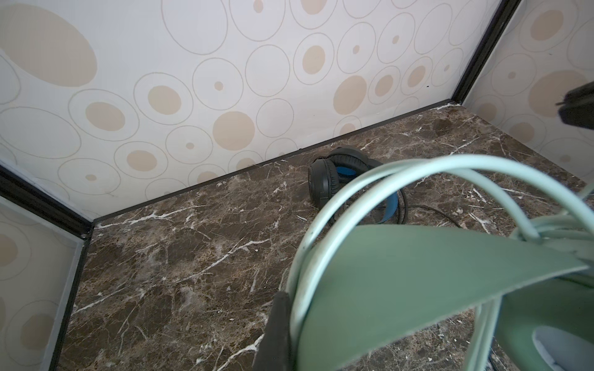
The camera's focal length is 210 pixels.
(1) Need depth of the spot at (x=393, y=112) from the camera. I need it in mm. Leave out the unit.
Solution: 693
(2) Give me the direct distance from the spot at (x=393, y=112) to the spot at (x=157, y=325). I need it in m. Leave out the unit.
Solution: 0.804
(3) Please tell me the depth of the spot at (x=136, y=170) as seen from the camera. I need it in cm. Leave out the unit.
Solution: 50.2
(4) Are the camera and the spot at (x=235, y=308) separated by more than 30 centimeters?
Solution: Yes.
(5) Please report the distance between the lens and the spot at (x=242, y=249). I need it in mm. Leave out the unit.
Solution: 442
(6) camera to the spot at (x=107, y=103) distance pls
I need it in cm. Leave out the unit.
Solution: 39.2
